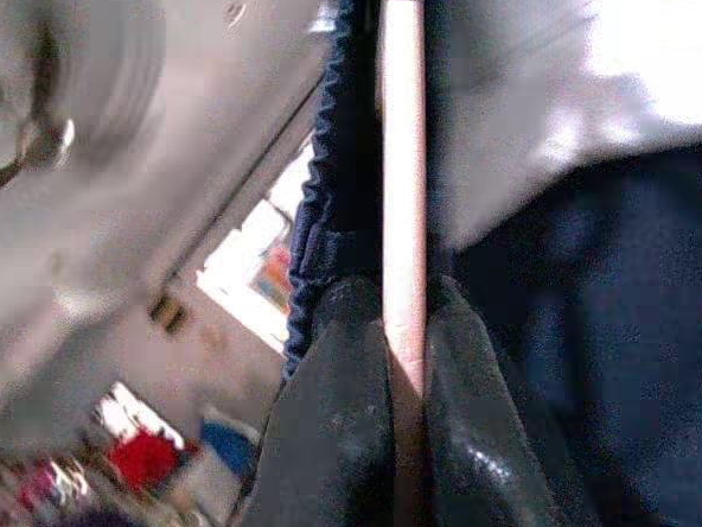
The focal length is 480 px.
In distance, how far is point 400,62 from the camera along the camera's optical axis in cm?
8.2

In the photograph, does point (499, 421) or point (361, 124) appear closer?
point (499, 421)

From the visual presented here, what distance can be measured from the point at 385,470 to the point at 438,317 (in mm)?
24

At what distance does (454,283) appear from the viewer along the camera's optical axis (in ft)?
0.264

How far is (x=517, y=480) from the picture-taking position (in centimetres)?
5.3

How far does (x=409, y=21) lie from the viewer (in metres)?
0.084

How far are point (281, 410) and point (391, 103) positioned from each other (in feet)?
0.170

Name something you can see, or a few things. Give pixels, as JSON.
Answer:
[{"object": "pink hanger", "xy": [403, 160]}]

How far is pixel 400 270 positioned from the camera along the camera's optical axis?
0.070m

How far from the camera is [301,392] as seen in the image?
6.3cm

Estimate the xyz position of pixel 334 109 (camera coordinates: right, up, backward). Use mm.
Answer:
(-3, 32, -98)

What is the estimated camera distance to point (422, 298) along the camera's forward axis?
7.1 centimetres

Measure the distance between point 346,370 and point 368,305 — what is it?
17 millimetres

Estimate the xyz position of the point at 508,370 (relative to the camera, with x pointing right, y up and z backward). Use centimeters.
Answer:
(2.2, -1.5, -6.6)

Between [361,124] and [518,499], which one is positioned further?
[361,124]

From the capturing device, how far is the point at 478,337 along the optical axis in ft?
0.220

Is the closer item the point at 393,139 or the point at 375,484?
the point at 375,484
